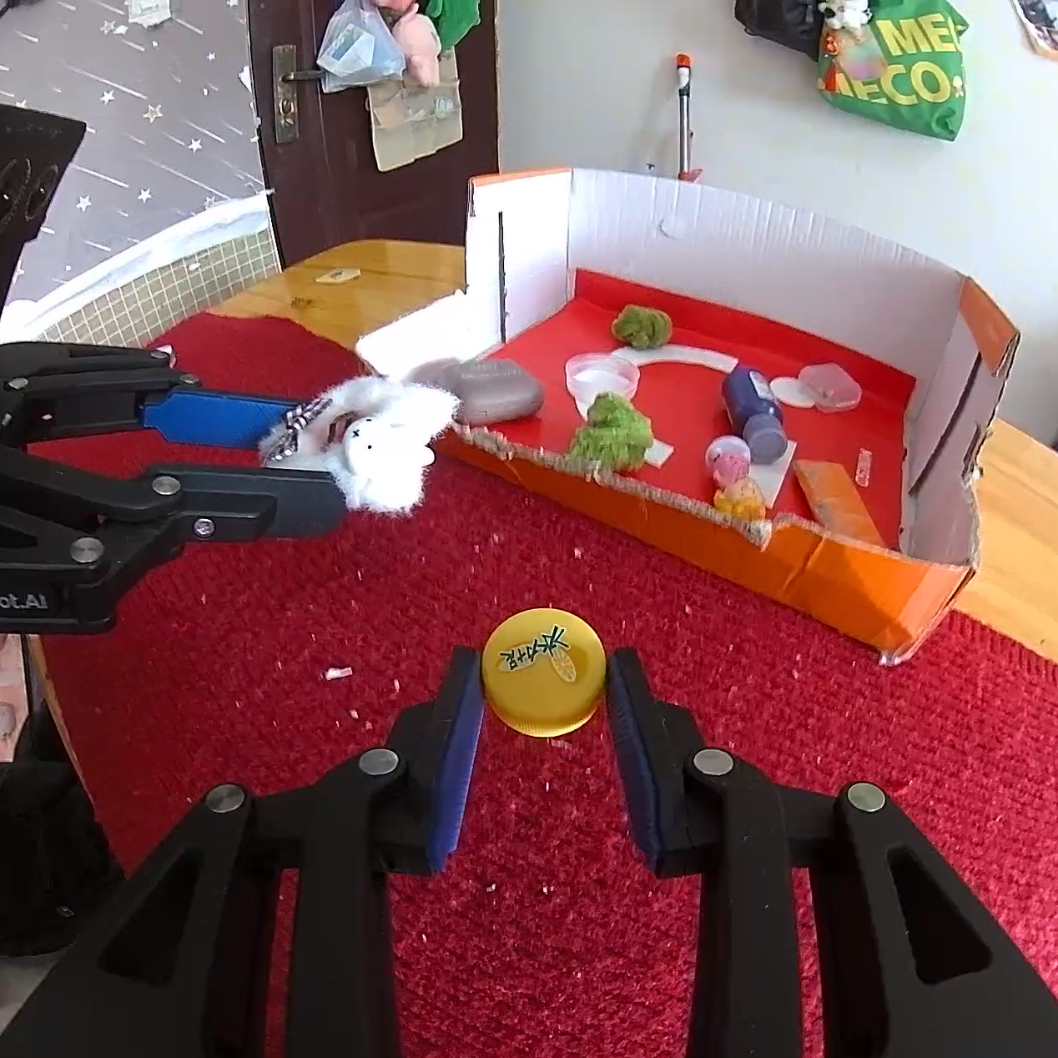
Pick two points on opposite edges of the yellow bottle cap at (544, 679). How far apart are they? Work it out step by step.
Actual size ≈ 3.1 cm
Opposite edges: (544, 607), (544, 738)
Size in the image = 738 − 607 = 131 px
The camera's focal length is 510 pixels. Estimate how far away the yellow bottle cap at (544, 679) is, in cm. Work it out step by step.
Distance = focal length × actual size / size in the image = 510 × 3.1 / 131 = 12.1 cm
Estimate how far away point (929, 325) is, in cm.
24.1
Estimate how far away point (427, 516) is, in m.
0.22
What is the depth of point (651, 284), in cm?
33.7
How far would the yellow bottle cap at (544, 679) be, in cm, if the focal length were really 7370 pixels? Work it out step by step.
Distance = focal length × actual size / size in the image = 7370 × 3.1 / 131 = 174.4 cm
